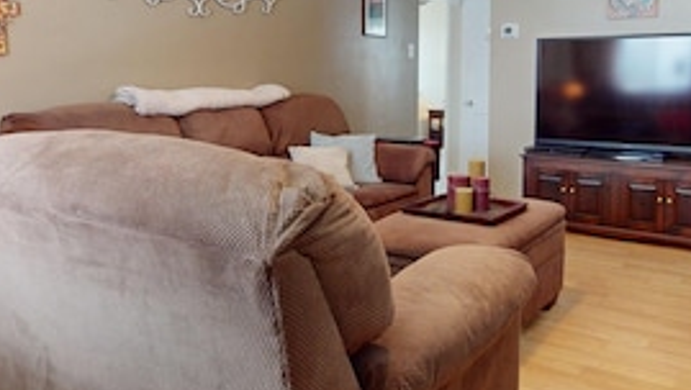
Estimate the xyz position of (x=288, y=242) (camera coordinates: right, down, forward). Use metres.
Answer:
(-0.08, 0.06, 0.91)

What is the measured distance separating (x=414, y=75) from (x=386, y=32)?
58 cm

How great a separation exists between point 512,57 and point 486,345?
4110 millimetres

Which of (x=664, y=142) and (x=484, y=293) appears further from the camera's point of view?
(x=664, y=142)

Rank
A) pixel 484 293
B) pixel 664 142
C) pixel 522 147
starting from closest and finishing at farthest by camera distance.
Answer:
pixel 484 293
pixel 664 142
pixel 522 147

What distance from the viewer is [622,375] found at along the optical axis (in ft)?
7.78

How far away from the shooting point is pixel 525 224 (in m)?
2.71

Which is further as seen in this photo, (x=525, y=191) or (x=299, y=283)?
(x=525, y=191)

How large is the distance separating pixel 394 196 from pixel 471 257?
6.92ft

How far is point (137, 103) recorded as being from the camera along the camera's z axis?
3.21 metres

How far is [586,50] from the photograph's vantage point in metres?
4.29

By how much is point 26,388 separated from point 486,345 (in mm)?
1075

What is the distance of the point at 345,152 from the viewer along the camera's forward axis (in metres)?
3.88

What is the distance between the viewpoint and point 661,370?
2.40 meters

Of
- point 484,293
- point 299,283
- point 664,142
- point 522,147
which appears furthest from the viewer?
point 522,147

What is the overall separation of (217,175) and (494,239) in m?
1.71

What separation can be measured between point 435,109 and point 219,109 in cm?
461

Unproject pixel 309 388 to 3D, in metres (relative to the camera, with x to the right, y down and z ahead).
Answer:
(-0.05, 0.30, 1.03)

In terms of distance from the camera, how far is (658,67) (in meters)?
4.02

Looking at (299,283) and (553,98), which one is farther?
(553,98)

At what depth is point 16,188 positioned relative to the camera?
4.19 feet

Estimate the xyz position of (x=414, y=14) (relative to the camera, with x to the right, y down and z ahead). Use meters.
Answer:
(0.66, -1.70, 5.59)

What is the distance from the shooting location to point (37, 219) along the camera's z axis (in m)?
1.25
